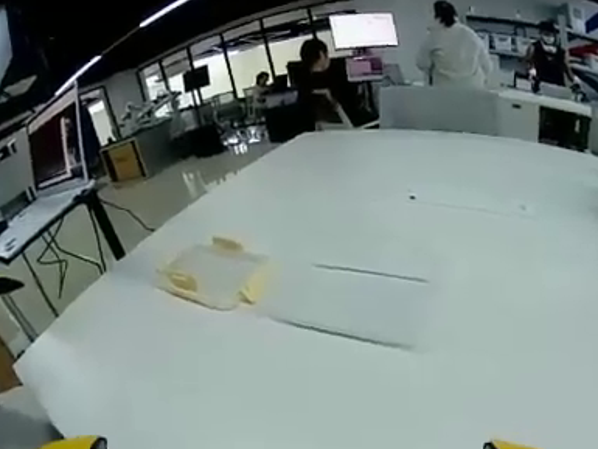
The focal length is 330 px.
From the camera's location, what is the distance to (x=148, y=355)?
1.108ft

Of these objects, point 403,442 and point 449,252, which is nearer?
point 403,442

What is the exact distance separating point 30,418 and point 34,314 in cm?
242.8

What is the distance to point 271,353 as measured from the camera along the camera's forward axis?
0.31 meters

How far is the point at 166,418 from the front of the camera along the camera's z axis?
25.4 centimetres

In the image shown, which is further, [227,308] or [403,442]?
[227,308]

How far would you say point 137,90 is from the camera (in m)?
5.58

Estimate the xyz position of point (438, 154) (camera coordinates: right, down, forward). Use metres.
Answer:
(0.365, -0.196, 0.798)

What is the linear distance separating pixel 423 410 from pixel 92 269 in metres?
2.84

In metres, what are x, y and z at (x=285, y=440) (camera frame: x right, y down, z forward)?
(-0.011, 0.174, 0.223)

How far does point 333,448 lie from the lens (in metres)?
0.21

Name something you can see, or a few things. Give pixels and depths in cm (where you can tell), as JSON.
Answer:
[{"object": "clear flat sheet", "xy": [347, 305]}, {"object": "container", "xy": [212, 274], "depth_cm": 45.0}]

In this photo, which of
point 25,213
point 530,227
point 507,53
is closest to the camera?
point 530,227

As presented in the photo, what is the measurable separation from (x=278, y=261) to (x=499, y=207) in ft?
1.30

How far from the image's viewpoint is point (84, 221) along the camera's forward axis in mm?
3591

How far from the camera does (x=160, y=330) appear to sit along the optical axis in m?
0.38

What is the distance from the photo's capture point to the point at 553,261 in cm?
35.2

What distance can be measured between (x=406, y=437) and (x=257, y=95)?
491.2 centimetres
